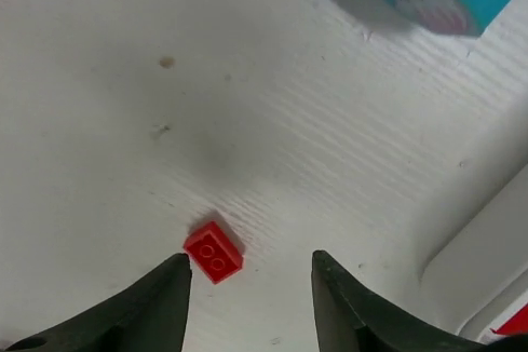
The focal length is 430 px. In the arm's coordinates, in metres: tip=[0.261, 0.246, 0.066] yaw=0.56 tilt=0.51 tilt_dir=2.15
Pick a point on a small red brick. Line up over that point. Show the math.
Small red brick: pixel (210, 246)
Where the gripper would land: (255, 212)
Gap right in the picture: about -0.020 m
Gap up in the picture: about -0.012 m
Picture right, in the arm's axes = (cos(yaw), sin(yaw)) = (cos(0.56), sin(0.56)) = (0.847, 0.531)
Picture up, in the arm's axes = (-sin(yaw), cos(yaw)) = (-0.531, 0.847)
Move = gap right * picture right + gap up * picture up = -0.020 * (0.847, 0.531) + (-0.012) * (-0.531, 0.847) = (-0.011, -0.021) m
New position = tip + move = (0.261, 0.246) + (-0.011, -0.021) = (0.250, 0.225) m
Distance to move = sqrt((-0.011)^2 + (-0.021)^2) = 0.024 m
Lined up to begin with (within 0.02 m)? 0.024 >= 0.02, so no
